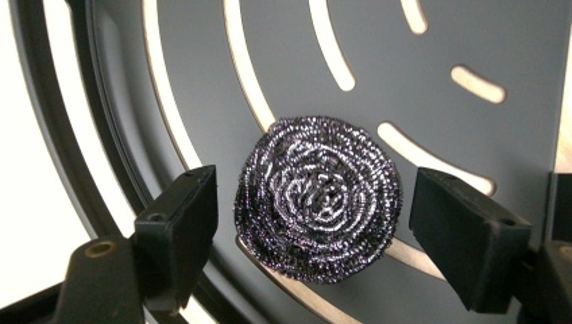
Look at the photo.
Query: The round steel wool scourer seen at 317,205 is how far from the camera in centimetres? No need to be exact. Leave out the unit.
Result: 10
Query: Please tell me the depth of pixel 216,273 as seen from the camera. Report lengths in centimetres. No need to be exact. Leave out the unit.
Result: 14
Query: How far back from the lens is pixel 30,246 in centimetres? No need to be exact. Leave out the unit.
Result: 15
